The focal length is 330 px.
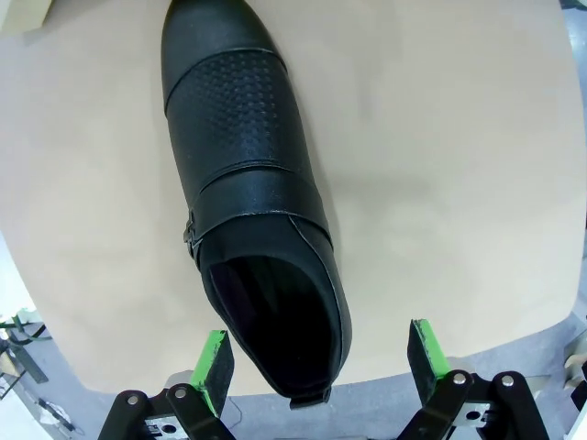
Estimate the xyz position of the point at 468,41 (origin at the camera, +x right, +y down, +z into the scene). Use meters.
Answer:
(0.125, -0.134, 0.187)

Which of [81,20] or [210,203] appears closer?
[210,203]

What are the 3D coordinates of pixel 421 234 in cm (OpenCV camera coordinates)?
(9.8, 0.4, 23.9)

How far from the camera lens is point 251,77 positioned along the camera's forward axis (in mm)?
163

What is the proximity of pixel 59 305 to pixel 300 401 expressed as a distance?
29.6 centimetres

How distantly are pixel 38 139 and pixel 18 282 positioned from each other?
296mm

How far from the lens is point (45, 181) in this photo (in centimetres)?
25.1

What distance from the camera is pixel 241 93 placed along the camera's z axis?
16.2cm

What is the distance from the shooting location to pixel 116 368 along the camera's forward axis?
12.72 inches

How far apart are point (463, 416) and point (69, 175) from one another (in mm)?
319

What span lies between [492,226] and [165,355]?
12.74 inches

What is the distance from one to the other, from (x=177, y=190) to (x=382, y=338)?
0.691 ft

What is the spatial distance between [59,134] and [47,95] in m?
0.04

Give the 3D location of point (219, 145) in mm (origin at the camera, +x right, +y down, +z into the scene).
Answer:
(-36, -42, 160)

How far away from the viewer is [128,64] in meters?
0.21

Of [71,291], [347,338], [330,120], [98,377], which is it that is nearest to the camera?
[347,338]

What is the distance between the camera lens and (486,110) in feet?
0.67

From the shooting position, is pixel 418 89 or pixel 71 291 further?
pixel 71 291

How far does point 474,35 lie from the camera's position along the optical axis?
0.18m

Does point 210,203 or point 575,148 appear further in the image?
point 575,148

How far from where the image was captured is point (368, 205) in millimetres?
235

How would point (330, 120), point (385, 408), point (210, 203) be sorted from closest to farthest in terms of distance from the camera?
point (210, 203) < point (330, 120) < point (385, 408)

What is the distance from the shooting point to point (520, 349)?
1.32 meters
